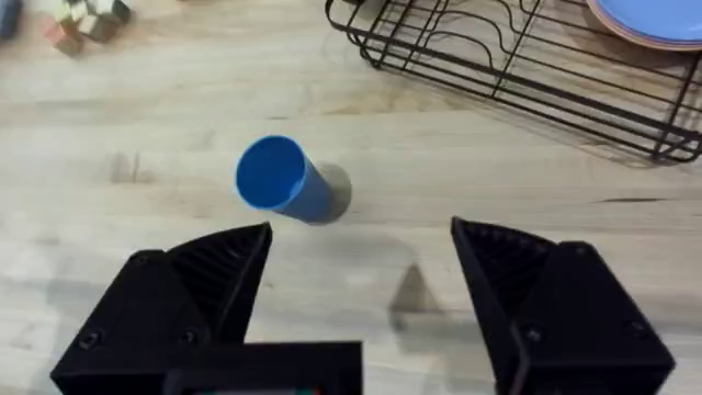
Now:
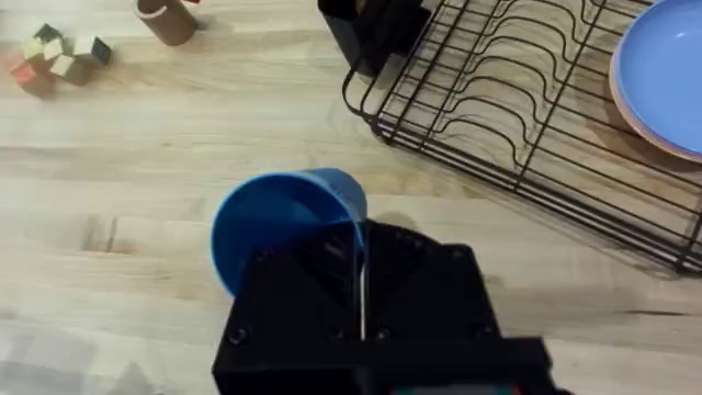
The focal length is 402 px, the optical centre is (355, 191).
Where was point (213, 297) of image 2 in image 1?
[224, 215]
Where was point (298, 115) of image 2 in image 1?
[295, 50]
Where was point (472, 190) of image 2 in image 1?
[454, 102]
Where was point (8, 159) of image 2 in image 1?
[47, 112]
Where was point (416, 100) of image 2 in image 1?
[403, 24]
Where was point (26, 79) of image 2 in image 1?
[58, 39]
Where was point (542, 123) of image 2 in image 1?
[520, 32]
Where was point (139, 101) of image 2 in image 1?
[155, 52]
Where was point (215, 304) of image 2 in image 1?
[226, 221]
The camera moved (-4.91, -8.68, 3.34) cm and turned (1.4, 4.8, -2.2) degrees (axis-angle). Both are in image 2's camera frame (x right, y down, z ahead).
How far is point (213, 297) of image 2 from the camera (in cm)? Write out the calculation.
Match in image 1: (224, 215)
Lens distortion: small
With the camera's turn undone = (224, 215) rotated by (-1.4, -4.8, 2.2) degrees = (184, 220)
Disparity in y = 220 - 297 = -77 px
Pixels from centre = 220 - 191 = 29 px
Depth = (focal length · move down - pixels from centre · move ahead) / disparity = (402 · (-8.68) - 29 · 3.34) / (-77) = (-3489.36 - 96.86) / (-77) = -3586.22 / (-77) = 46.6 cm
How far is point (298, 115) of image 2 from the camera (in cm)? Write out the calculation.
Match in image 1: (295, 50)
Lens distortion: small
With the camera's turn undone = (295, 50) rotated by (-1.4, -4.8, 2.2) degrees = (266, 56)
Disparity in y = 56 - 115 = -59 px
Pixels from centre = 56 - 191 = -135 px
Depth = (focal length · move down - pixels from centre · move ahead) / disparity = (402 · (-8.68) - (-135) · 3.34) / (-59) = (-3489.36 - (-450.9)) / (-59) = -3038.46 / (-59) = 51.5 cm
